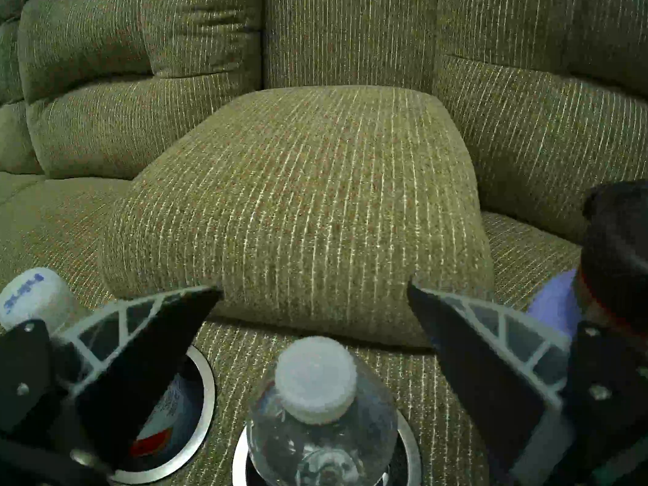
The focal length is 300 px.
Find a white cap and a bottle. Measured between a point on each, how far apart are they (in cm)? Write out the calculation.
White cap: at (315, 369), depth: about 9.1 cm
Bottle: at (323, 415), depth: about 8.3 cm
Difference across the image: about 1.2 cm
Depth difference = 9.1 - 8.3 = 0.8 cm
Total distance = sqrt(difference across the image^2 + depth difference^2) = sqrt(1.2^2 + 0.8^2) = 1.4 cm
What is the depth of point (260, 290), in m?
0.194
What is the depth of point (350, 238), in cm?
18.3
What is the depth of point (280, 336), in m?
0.220
